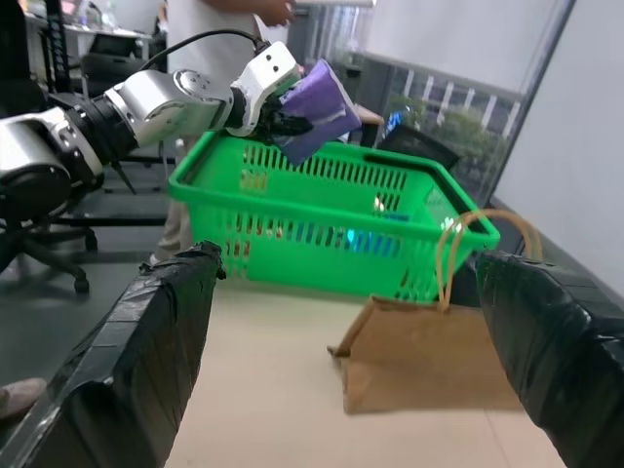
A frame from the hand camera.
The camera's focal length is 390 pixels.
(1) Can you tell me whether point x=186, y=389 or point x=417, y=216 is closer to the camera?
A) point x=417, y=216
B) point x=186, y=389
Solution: B)
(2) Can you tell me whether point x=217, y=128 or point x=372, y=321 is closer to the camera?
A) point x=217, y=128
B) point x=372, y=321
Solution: B)
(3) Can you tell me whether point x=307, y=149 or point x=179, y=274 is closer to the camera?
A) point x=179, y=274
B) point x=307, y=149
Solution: A)
